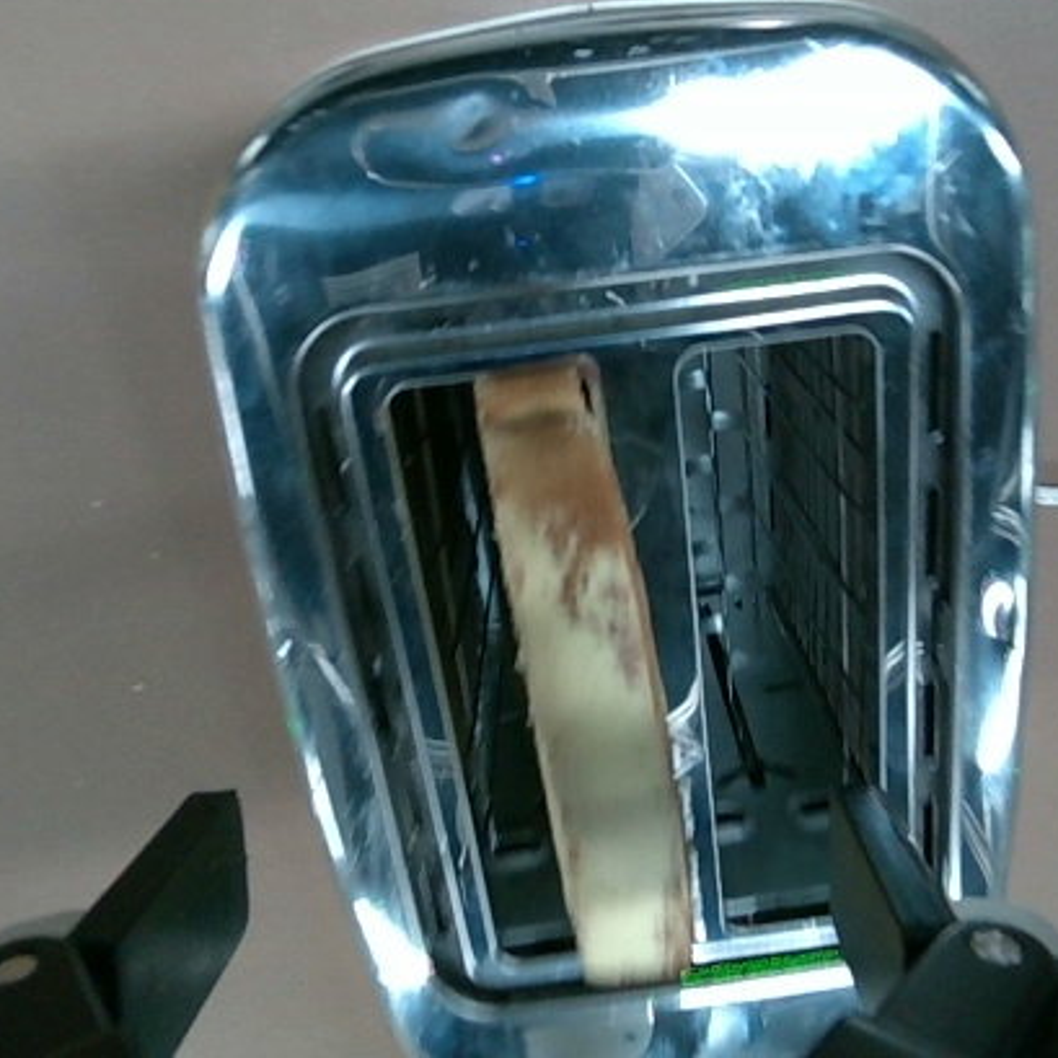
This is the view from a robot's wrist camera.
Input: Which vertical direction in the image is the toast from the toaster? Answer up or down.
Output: Down
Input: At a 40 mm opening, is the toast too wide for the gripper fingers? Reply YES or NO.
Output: NO
